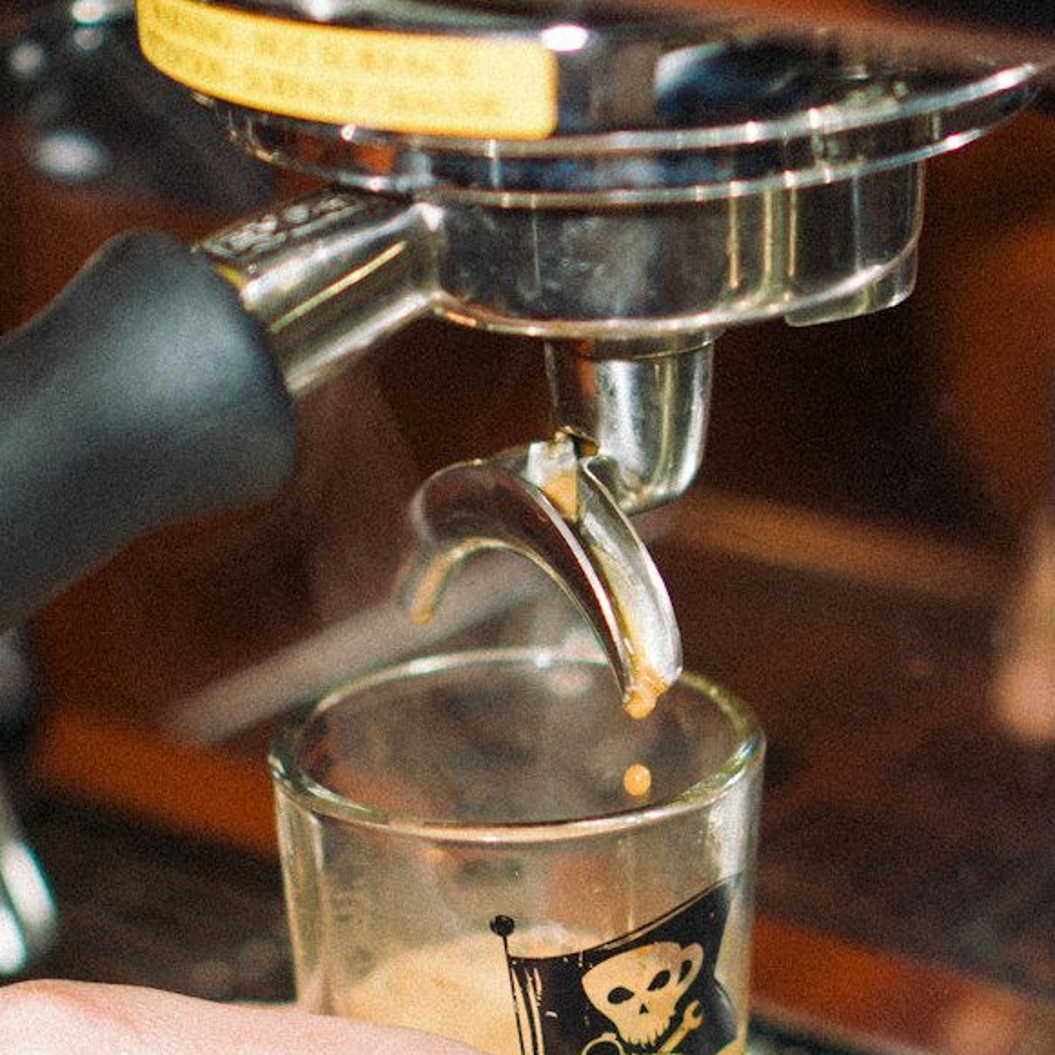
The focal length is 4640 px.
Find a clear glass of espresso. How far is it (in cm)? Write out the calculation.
Position in the image: (531, 874)
Opposite edges: (293, 727), (743, 999)
Span in the image = sqrt((743 - 293)^2 + (999 - 727)^2) = 526 px
Real span: about 6.5 cm
Distance = focal length * real span / span in the image = 4640 * 6.5 / 526 = 57.3 cm
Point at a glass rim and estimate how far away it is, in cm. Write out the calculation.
Position in the image: (507, 827)
Opposite edges: (267, 756), (763, 756)
Span in the image = 763 - 267 = 496 px
Real span: about 6.0 cm
Distance = focal length * real span / span in the image = 4640 * 6.0 / 496 = 56.1 cm
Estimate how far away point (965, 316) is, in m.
0.673
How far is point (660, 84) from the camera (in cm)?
48.7
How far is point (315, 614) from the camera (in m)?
0.737
